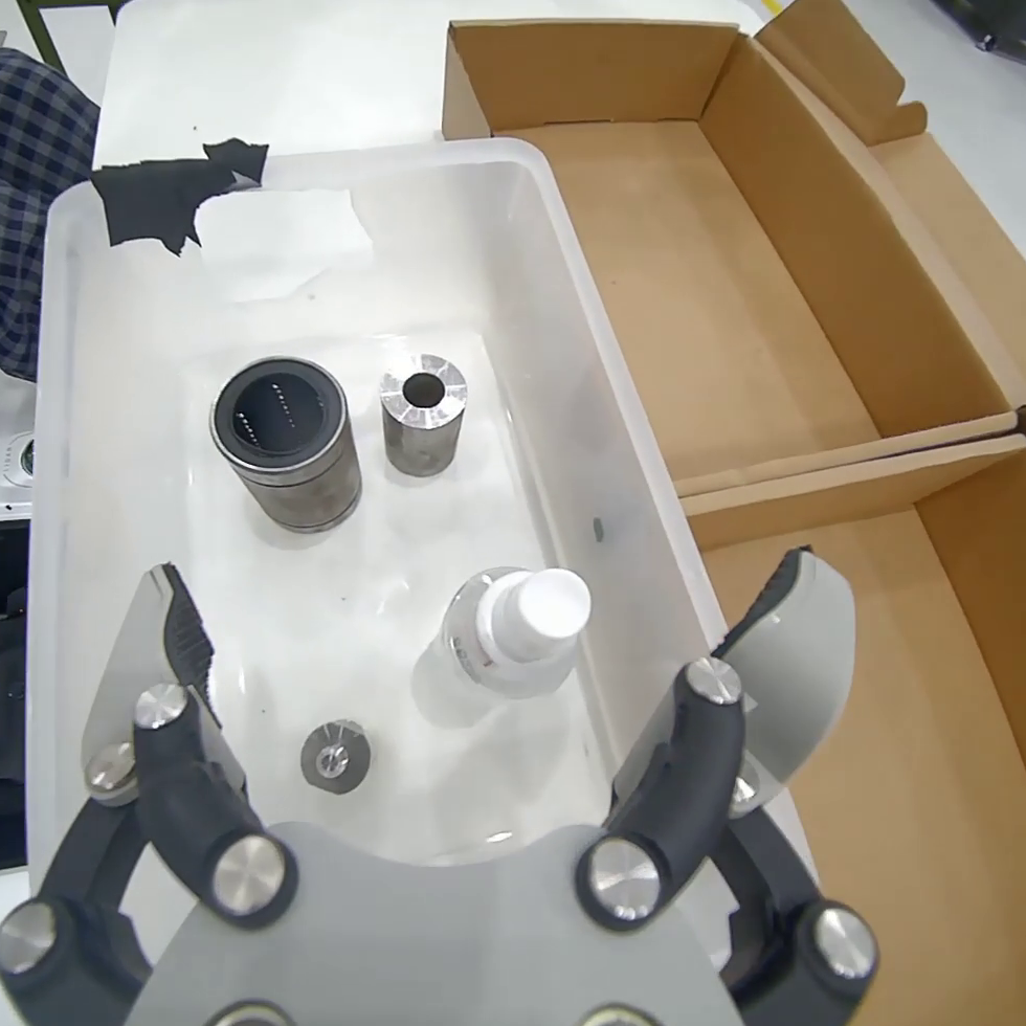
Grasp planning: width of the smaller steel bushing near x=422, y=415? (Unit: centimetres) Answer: 4 cm
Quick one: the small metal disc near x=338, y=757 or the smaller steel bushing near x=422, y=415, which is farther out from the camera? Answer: the smaller steel bushing
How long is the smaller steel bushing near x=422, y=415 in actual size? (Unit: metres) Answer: 0.06 m
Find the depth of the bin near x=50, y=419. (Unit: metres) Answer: 0.15 m
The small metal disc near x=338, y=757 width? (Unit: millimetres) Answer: 24 mm
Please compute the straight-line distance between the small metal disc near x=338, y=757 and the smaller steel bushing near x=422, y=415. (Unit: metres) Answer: 0.14 m
